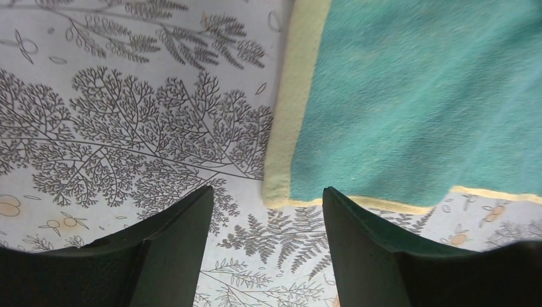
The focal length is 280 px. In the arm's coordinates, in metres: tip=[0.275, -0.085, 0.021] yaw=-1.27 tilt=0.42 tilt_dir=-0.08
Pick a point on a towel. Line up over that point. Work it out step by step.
Towel: at (407, 125)
Going straight down, the gripper lands at: (262, 174)
Error right in the image ≈ 0.088 m
Error up in the image ≈ 0.026 m
Image right, in the arm's axes = (cos(yaw), sin(yaw)) = (cos(-1.27), sin(-1.27)) = (0.296, -0.955)
Image up, in the arm's axes = (-sin(yaw), cos(yaw)) = (0.955, 0.296)
Move = error right * image right + error up * image up = 0.088 * (0.296, -0.955) + 0.026 * (0.955, 0.296) = (0.051, -0.076) m
Goal = tip + move = (0.275, -0.085) + (0.051, -0.076) = (0.326, -0.161) m
Distance to move = sqrt(0.051^2 + (-0.076)^2) = 0.092 m
Lined up already (within 0.02 m)? 0.092 >= 0.02, so no
